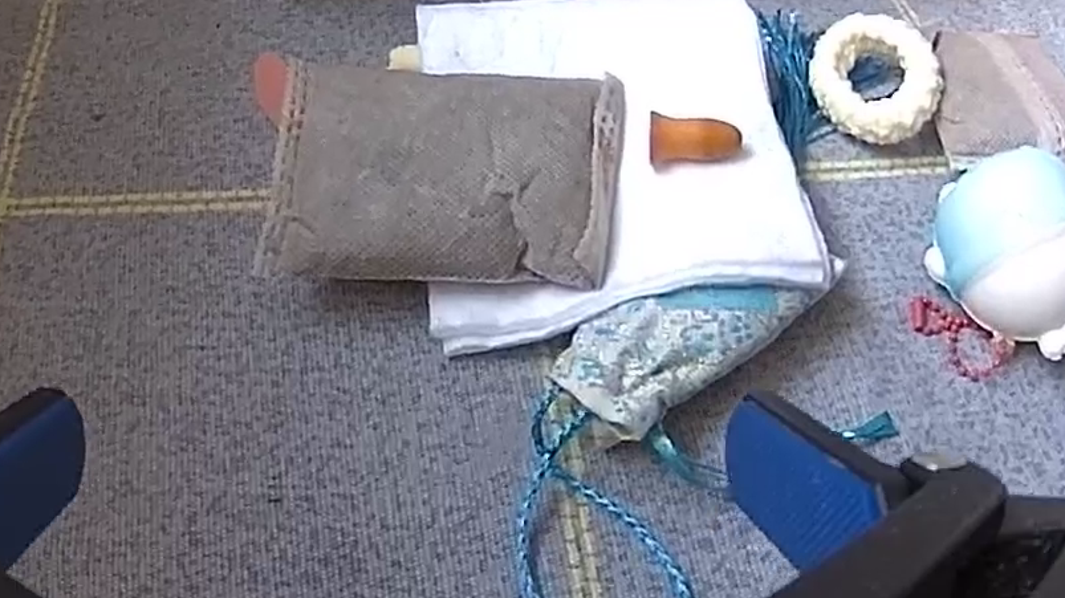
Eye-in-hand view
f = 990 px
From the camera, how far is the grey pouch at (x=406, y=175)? Around 23.3 centimetres
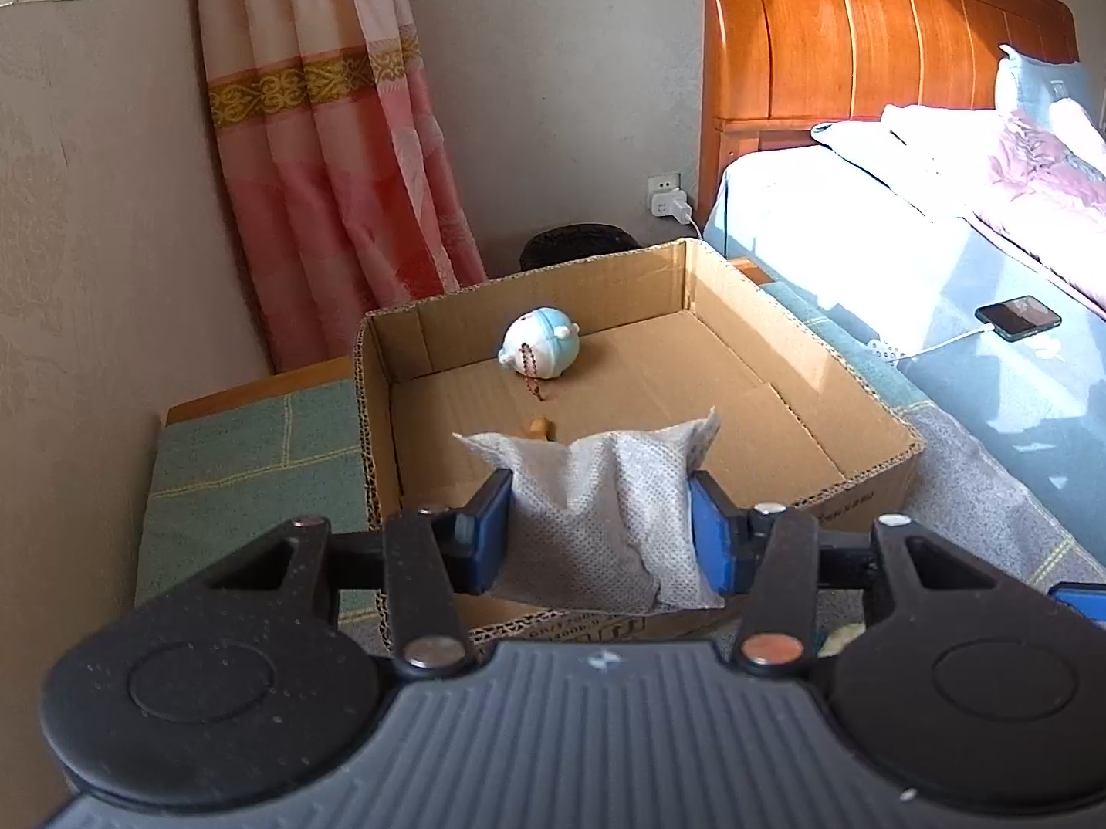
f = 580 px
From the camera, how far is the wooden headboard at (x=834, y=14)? Around 107.5 centimetres
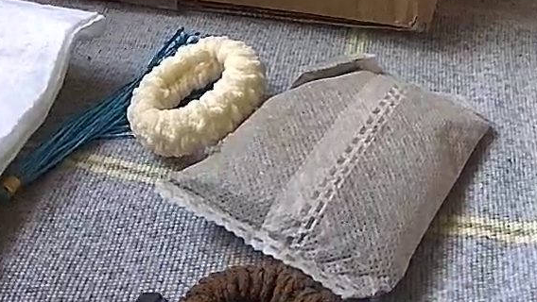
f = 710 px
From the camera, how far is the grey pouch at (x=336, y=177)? Around 17.7 centimetres
